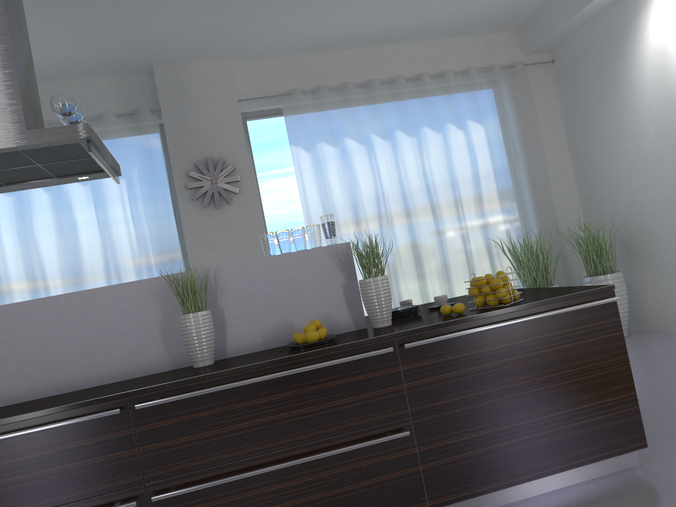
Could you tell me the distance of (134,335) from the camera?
2.74 metres

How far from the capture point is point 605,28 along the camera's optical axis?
5.76 metres

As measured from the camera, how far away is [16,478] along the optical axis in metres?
2.18

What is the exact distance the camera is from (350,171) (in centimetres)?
608

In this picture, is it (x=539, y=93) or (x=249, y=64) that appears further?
(x=539, y=93)

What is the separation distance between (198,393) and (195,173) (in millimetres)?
3701

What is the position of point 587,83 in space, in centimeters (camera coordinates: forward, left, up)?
(617, -263, 179)

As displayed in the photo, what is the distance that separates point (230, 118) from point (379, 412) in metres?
4.09

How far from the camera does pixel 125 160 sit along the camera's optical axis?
18.5 ft

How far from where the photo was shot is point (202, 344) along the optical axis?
8.59ft

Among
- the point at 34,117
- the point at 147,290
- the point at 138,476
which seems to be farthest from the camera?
the point at 34,117

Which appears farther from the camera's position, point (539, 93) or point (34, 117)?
point (539, 93)

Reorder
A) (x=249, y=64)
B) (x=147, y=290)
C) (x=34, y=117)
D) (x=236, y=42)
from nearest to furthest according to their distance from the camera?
1. (x=147, y=290)
2. (x=34, y=117)
3. (x=236, y=42)
4. (x=249, y=64)

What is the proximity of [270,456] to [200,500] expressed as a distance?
0.31 meters

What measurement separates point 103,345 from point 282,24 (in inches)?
146

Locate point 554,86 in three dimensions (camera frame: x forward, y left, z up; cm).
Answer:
(671, -249, 191)

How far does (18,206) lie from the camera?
5.41 meters

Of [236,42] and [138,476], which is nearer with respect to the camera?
[138,476]

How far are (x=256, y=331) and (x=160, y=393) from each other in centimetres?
65

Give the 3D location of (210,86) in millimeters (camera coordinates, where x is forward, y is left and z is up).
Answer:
(5785, 1256, 1647)

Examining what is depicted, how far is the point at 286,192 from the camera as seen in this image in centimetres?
613

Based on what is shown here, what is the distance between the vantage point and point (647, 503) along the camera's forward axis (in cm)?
236

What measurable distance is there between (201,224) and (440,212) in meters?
2.51
